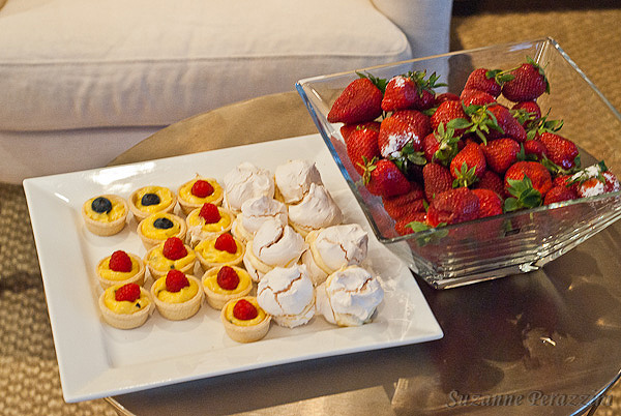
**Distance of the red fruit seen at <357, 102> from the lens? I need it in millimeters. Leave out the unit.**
966

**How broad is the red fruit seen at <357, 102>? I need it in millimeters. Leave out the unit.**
37

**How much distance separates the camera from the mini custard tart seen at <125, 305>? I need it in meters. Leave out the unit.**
0.891

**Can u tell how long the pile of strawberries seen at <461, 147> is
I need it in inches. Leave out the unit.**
9.9

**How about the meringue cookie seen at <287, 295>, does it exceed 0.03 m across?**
yep

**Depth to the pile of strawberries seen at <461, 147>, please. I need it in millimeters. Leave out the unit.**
905

